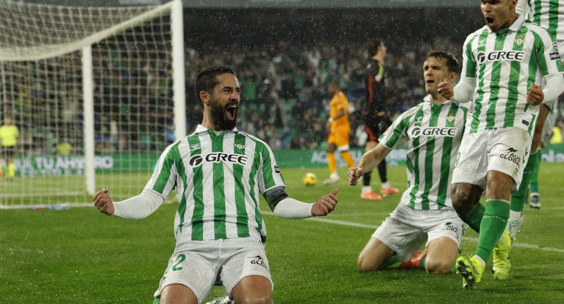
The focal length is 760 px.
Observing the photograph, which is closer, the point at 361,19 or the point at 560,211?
the point at 560,211

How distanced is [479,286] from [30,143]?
13372 millimetres

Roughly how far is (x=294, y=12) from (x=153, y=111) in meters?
6.03

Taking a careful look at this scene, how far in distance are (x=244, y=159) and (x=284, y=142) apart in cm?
2042

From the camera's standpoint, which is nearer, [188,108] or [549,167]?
[549,167]

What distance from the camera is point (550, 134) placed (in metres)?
8.81

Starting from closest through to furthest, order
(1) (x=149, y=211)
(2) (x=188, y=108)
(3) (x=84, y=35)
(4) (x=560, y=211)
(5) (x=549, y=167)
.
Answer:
(1) (x=149, y=211) < (4) (x=560, y=211) < (3) (x=84, y=35) < (5) (x=549, y=167) < (2) (x=188, y=108)

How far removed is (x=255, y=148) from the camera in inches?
160

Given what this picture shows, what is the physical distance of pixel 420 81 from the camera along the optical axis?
85.8 ft

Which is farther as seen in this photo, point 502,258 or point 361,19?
point 361,19

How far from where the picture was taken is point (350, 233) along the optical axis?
7278 millimetres

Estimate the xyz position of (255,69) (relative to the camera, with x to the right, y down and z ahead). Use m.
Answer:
(-0.89, -2.81, 25.95)

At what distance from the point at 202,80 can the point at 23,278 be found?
209 centimetres

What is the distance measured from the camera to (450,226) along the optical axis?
17.1 feet

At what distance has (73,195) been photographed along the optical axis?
12.7 metres

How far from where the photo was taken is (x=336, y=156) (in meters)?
21.5

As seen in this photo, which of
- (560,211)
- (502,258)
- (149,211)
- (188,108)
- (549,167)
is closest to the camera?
(149,211)

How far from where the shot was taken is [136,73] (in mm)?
22354

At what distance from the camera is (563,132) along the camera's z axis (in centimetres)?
2442

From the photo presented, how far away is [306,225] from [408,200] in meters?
2.76

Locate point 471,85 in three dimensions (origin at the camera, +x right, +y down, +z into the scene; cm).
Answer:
(119, -42, 477)

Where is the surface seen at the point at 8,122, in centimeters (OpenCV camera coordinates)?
(-576, -63, 1606)

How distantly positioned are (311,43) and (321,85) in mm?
1768
